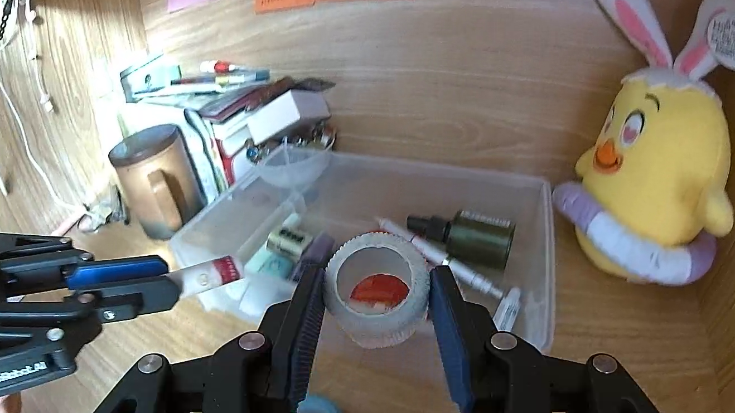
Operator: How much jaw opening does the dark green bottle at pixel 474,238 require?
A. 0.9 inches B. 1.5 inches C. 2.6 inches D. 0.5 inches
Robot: B
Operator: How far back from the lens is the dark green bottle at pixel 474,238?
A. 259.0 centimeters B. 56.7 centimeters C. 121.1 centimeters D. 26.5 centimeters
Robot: D
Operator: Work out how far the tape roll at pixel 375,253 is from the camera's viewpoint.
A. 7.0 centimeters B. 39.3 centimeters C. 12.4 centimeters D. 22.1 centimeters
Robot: C
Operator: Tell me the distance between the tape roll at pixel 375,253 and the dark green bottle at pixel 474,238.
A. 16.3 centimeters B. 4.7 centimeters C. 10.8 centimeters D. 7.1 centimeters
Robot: A
